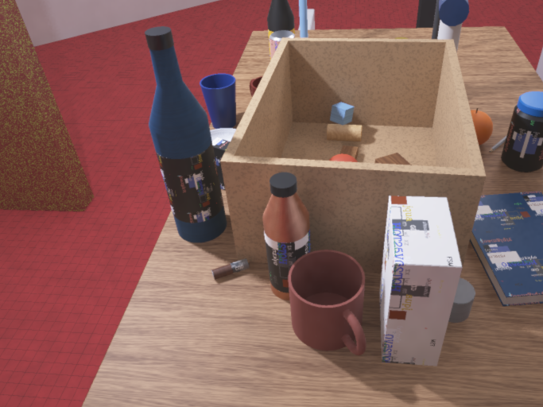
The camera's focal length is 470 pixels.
Between the cup located at (220, 99) and the bottle located at (184, 146), the object deeper in the scene is the cup.
The real-world distance between the cylinder located at (344, 132) and the bottle located at (184, 146) is approximately 36.6 cm.
The depth of the box located at (417, 279) is 43.9 cm.
Straight-line distance, the cup located at (220, 99) to the spot at (303, 274): 45.9 cm.
The distance from the spot at (474, 345) to the box located at (417, 279) is 16.7 cm.
Of the spot at (303, 274) and the cylinder located at (344, 132), the more remote from the camera is the cylinder located at (344, 132).
The spot at (439, 133) has a depth from the camera of 80.2 cm.
The spot at (165, 39) is at a depth of 54.2 cm.
